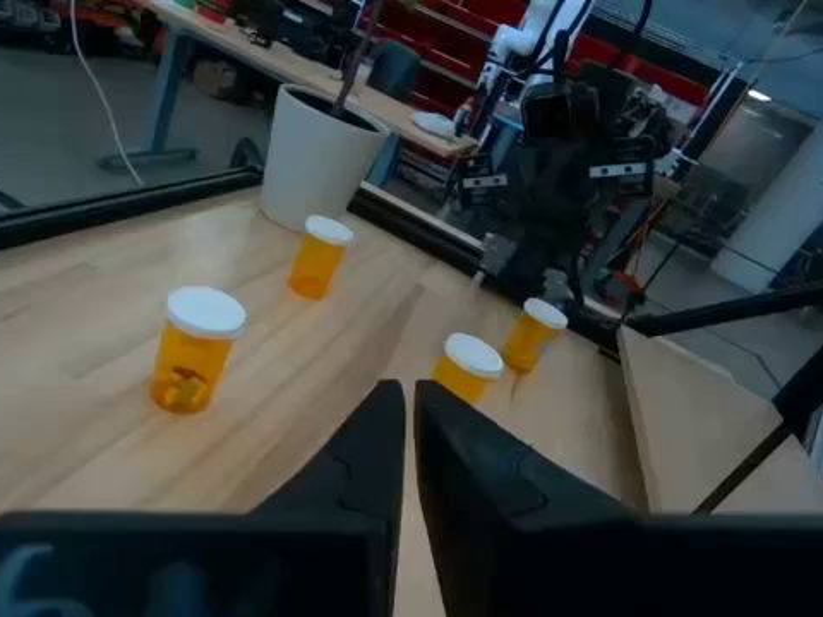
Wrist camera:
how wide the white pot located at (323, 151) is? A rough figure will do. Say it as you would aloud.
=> eleven centimetres
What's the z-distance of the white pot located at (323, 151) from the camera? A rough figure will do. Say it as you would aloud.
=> sixty centimetres
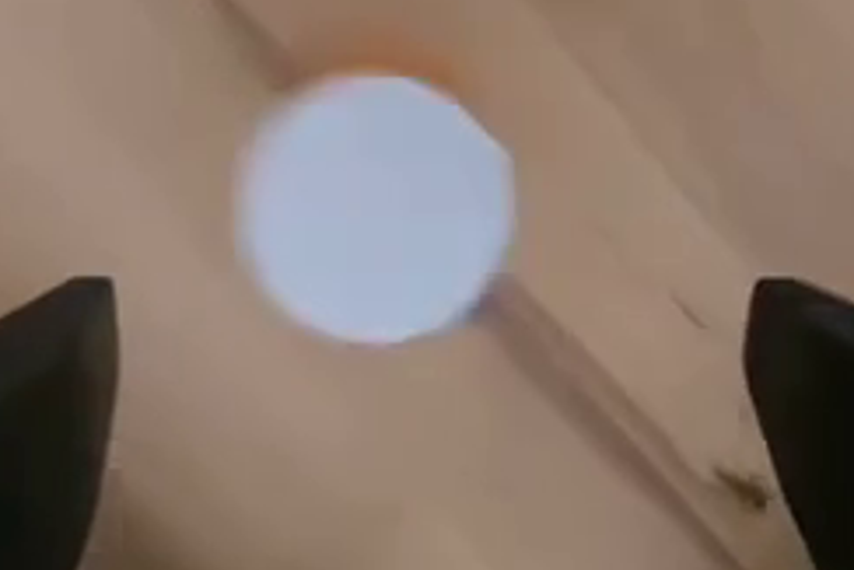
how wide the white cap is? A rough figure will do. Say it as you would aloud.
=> four centimetres
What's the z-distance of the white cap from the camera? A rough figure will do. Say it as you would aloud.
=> nineteen centimetres
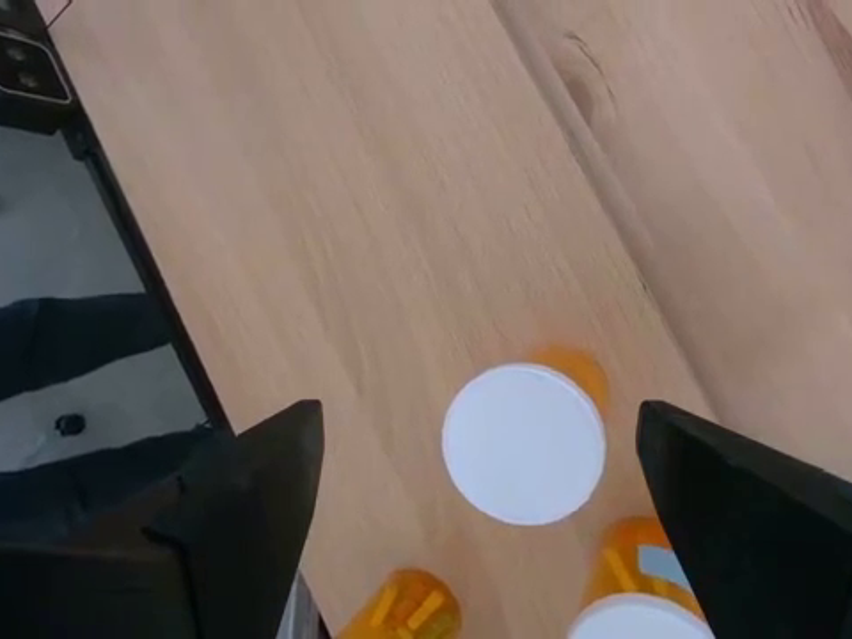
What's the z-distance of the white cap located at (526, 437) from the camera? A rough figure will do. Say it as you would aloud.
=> sixteen centimetres
